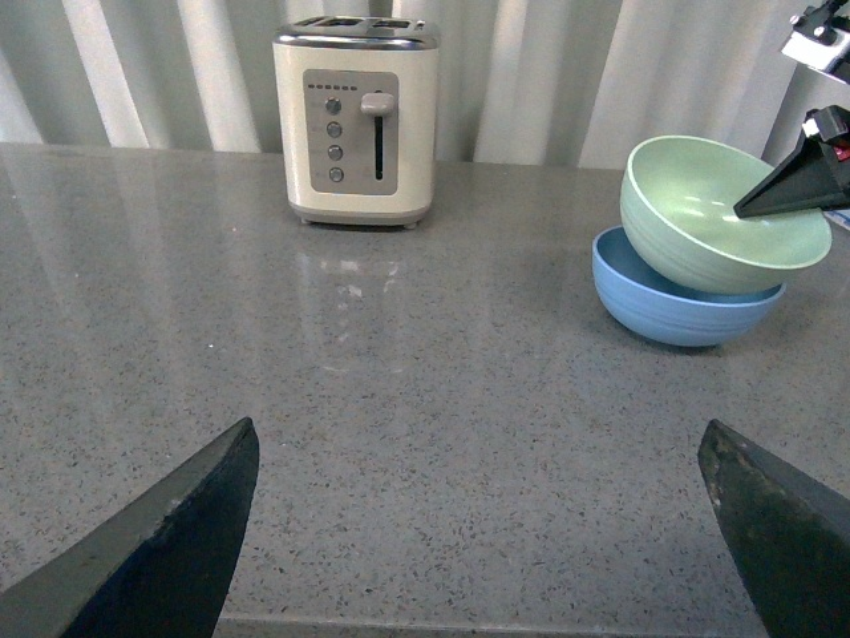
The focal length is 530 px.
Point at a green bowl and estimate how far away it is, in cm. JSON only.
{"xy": [683, 182], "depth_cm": 42.7}
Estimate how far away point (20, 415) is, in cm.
31.1
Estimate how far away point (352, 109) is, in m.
0.477
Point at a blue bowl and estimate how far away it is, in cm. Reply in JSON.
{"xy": [671, 313], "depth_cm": 35.0}
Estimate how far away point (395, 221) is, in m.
0.539
